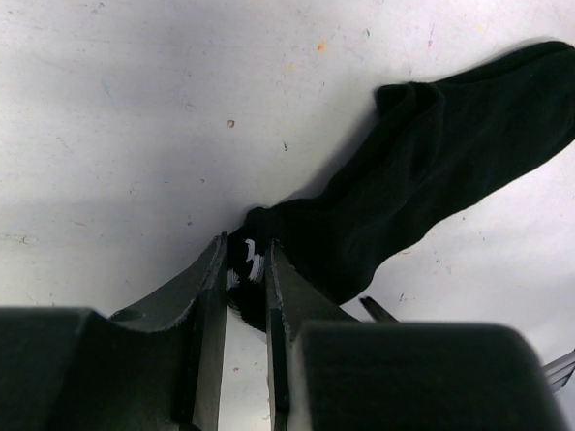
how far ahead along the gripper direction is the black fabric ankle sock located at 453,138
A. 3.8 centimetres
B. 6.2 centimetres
B
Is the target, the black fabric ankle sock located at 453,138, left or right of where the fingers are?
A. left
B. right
B
